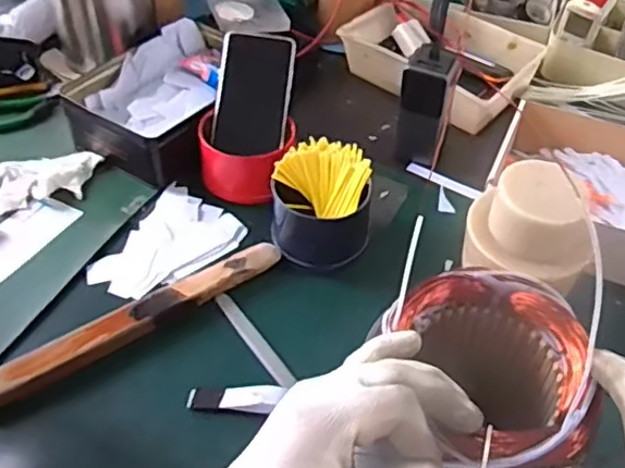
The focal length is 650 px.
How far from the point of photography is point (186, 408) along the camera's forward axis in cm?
56.0

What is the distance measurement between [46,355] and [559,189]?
450mm

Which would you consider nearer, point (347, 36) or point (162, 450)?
point (162, 450)

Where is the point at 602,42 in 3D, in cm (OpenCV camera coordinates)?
(41.3, -27.2, 87.0)

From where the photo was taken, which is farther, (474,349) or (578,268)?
(578,268)

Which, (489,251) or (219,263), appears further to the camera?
(219,263)

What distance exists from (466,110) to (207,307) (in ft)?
1.290

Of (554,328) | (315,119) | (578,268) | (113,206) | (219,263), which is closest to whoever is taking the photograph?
(554,328)

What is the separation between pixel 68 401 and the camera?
1.873 ft

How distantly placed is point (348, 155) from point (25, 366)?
13.50 inches

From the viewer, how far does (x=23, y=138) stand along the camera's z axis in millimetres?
805

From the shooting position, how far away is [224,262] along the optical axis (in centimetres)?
64.2

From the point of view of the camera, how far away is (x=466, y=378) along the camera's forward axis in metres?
0.447

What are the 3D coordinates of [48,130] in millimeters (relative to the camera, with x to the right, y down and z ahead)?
(-307, -123, 815)

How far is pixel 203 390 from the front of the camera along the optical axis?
1.849 feet

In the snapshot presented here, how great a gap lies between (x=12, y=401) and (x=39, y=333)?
69 millimetres

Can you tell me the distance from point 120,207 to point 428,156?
353mm

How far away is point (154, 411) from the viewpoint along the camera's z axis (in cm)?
56.5

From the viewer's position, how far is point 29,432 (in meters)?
0.554

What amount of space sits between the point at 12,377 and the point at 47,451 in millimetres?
67

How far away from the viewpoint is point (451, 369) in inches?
17.60

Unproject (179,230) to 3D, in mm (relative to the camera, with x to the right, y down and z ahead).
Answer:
(-134, -4, 692)

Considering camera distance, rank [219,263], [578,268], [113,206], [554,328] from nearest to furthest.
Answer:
[554,328] < [578,268] < [219,263] < [113,206]
